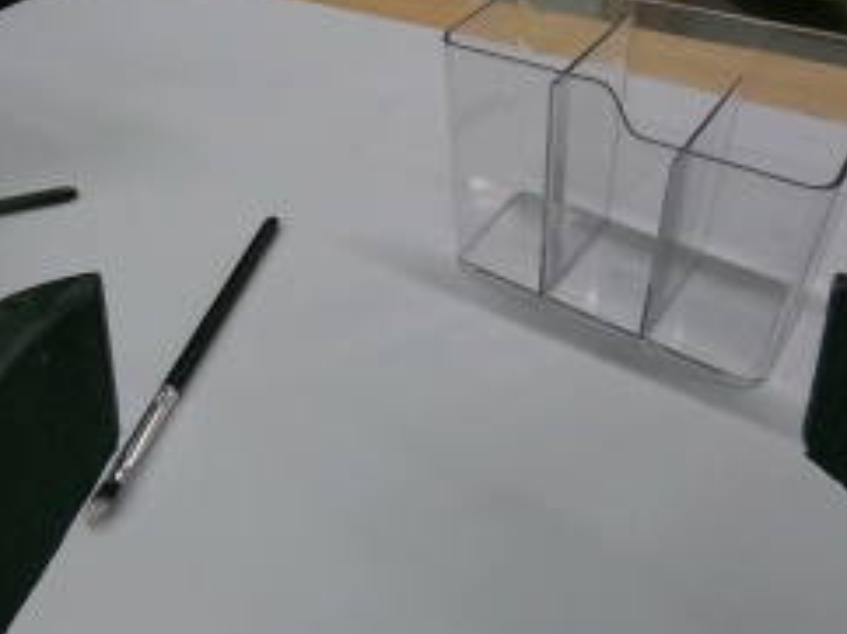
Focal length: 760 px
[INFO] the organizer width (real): 0.124 m
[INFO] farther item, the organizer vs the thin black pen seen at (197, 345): the thin black pen
